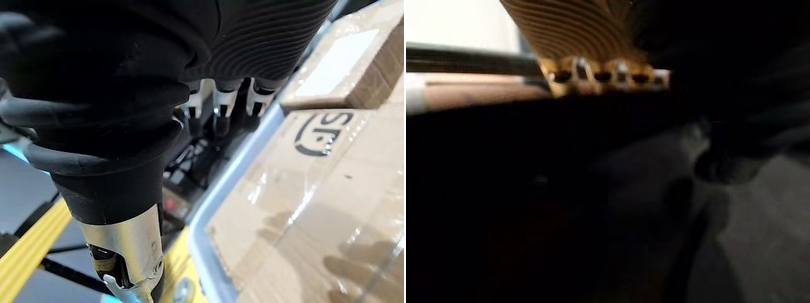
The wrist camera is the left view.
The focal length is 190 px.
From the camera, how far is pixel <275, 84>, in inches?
4 inches

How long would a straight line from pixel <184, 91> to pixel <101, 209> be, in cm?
5 centimetres

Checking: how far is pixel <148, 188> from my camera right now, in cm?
7 centimetres

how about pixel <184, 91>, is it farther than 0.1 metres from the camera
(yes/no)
No

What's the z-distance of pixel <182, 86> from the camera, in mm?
63 millimetres

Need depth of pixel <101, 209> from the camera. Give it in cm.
7 centimetres

